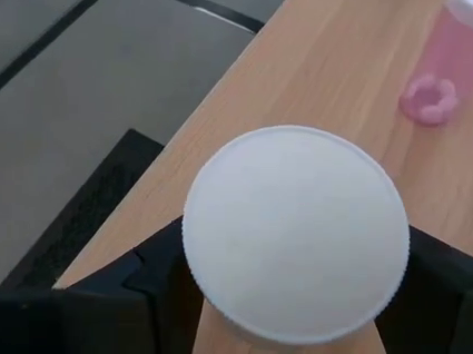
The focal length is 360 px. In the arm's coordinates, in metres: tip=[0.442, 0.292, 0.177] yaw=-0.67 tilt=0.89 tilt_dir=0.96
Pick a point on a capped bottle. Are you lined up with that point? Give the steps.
Capped bottle: pixel (295, 233)
Going straight down, the gripper lands at: (279, 219)
Offset right in the picture ≈ 0.002 m
Offset up in the picture ≈ -0.017 m
Picture right, in the arm's axes = (cos(yaw), sin(yaw)) = (cos(-0.67), sin(-0.67)) = (0.784, -0.621)
Picture up, in the arm's axes = (-sin(yaw), cos(yaw)) = (0.621, 0.784)
Move = offset right * picture right + offset up * picture up = 0.002 * (0.784, -0.621) + (-0.017) * (0.621, 0.784) = (-0.009, -0.015) m
New position = tip + move = (0.442, 0.292) + (-0.009, -0.015) = (0.433, 0.277) m
Length of the move = sqrt((-0.009)^2 + (-0.015)^2) = 0.017 m
Lined up (within 0.02 m)? 0.017 < 0.02, so yes
